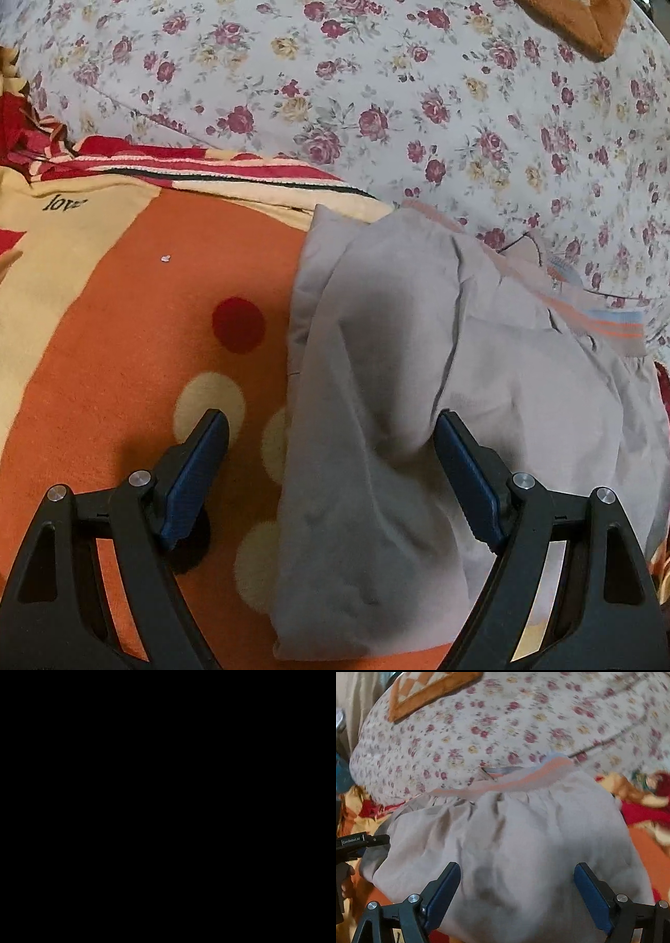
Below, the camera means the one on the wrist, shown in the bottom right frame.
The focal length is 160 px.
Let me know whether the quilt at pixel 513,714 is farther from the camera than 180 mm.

Yes.

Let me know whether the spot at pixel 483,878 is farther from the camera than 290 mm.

No.

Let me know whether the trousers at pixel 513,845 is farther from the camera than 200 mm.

No.

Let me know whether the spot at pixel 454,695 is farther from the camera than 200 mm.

Yes.

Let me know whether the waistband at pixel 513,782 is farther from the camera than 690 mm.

No.

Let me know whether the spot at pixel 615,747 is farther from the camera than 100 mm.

Yes.

